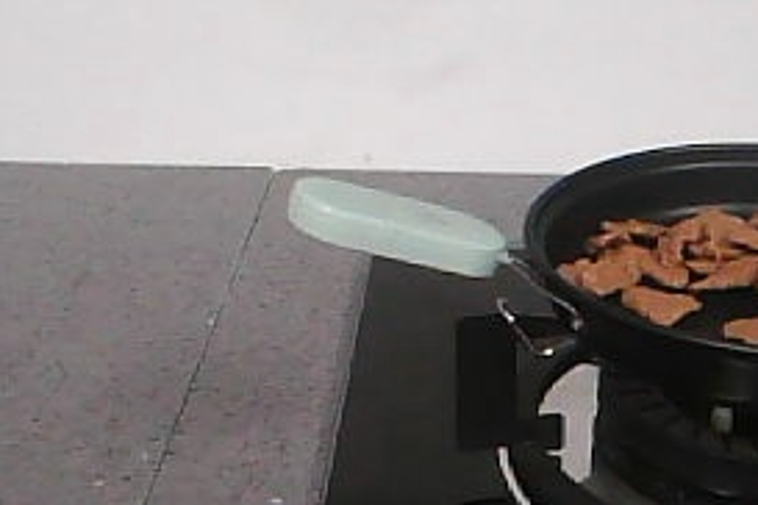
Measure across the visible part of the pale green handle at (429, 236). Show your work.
Actual size ~ 6.4 cm
Edges: (289, 200), (506, 256)
Size in the image = sqrt((506 - 289)**2 + (256 - 200)**2) = 224 px
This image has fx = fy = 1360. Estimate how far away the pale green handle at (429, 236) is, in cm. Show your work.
Distance from the camera = focal length * actual size / size in the image = 1360 * 6.4 / 224 = 38.9 cm
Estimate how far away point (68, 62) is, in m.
0.69
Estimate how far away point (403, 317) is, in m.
0.57
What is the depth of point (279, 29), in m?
0.68
